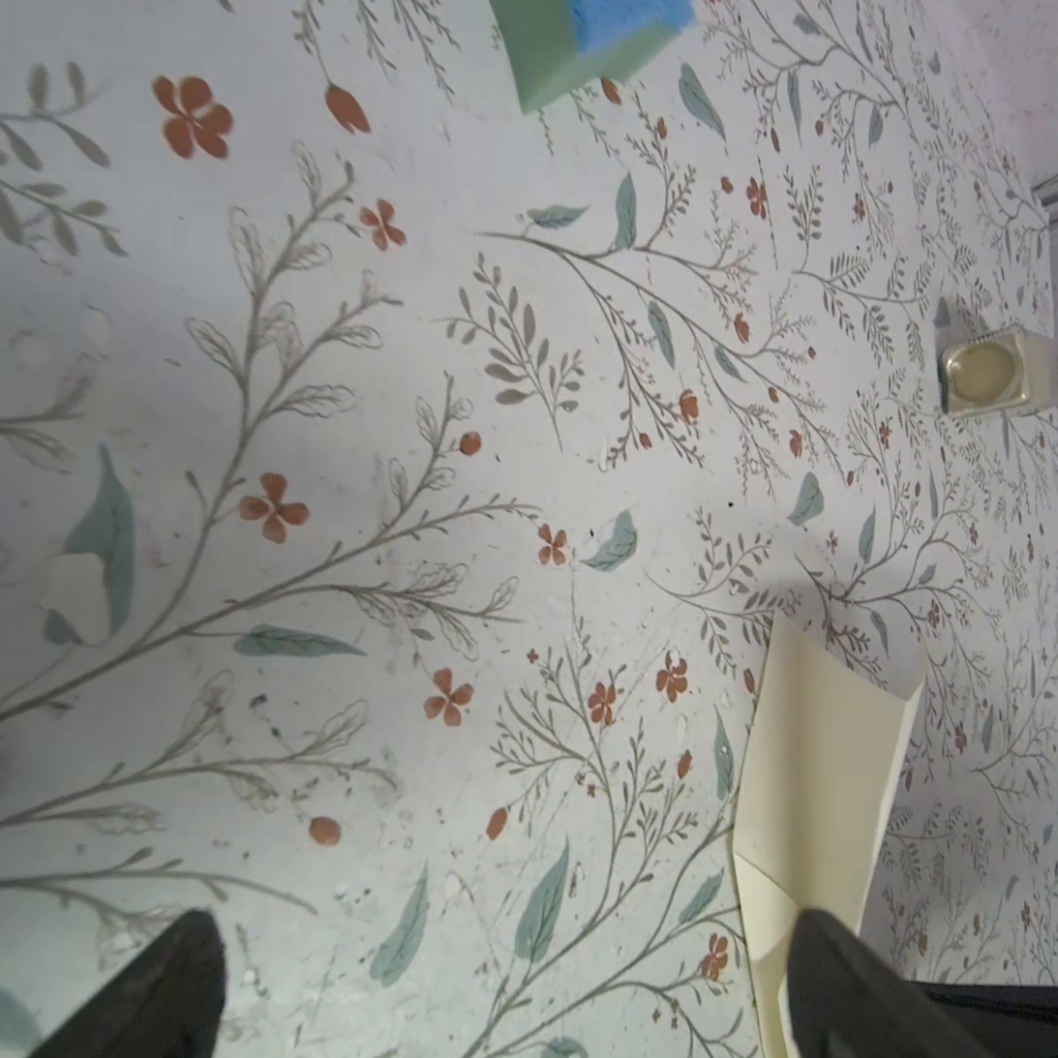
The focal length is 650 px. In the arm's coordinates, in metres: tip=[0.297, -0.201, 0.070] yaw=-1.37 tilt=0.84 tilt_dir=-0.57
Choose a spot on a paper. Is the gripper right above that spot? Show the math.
Paper: pixel (827, 743)
Where the gripper would land: (315, 841)
Offset right in the picture: about 0.203 m
Offset up in the picture: about 0.004 m
Picture right, in the arm's axes = (cos(yaw), sin(yaw)) = (cos(-1.37), sin(-1.37)) = (0.199, -0.980)
Picture up, in the arm's axes = (-sin(yaw), cos(yaw)) = (0.980, 0.199)
Move = offset right * picture right + offset up * picture up = 0.203 * (0.199, -0.980) + 0.004 * (0.980, 0.199) = (0.044, -0.198) m
Goal = tip + move = (0.297, -0.201) + (0.044, -0.198) = (0.341, -0.399) m
Distance to move = sqrt(0.044^2 + (-0.198)^2) = 0.203 m
Lined up (within 0.02 m)? 0.203 >= 0.02, so no
